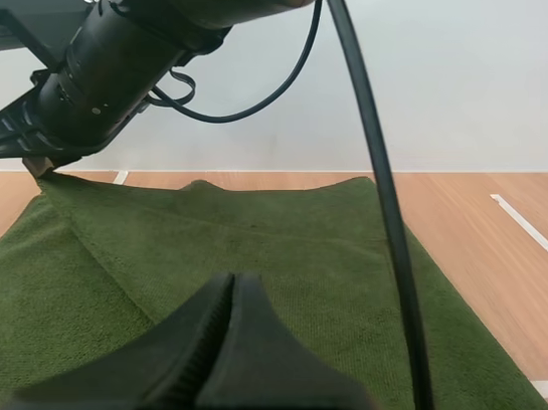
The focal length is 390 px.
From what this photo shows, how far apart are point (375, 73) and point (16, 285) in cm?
40.3

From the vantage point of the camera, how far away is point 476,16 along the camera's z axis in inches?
15.99

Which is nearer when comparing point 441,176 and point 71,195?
point 71,195

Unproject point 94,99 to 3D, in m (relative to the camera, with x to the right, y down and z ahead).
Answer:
(-0.121, -0.071, 0.260)

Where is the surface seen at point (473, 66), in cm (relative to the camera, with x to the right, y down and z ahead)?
(22.7, -15.8, 43.5)

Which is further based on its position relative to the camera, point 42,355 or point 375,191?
point 375,191

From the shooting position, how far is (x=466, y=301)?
0.312 meters

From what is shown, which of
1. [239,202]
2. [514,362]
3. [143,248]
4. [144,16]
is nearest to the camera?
[144,16]

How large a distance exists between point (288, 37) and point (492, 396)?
36.1cm

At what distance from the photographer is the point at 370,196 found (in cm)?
44.1

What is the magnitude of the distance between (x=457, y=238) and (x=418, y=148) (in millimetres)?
148

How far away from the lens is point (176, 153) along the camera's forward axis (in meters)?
0.477

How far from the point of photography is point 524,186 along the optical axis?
0.480m

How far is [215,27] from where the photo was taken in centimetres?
22.1

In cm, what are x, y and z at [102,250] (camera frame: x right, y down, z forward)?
(-14.1, 3.7, 32.3)

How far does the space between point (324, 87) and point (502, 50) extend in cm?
20.4

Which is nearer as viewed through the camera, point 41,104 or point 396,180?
point 41,104

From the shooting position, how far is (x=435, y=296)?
308 mm

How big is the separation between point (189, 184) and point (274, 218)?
110 mm

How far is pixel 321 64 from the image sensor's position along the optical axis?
427mm

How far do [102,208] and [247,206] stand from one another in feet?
0.464

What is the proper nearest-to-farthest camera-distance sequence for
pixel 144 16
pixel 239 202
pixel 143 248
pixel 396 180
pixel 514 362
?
pixel 144 16
pixel 514 362
pixel 143 248
pixel 239 202
pixel 396 180

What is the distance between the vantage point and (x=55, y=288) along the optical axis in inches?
12.17
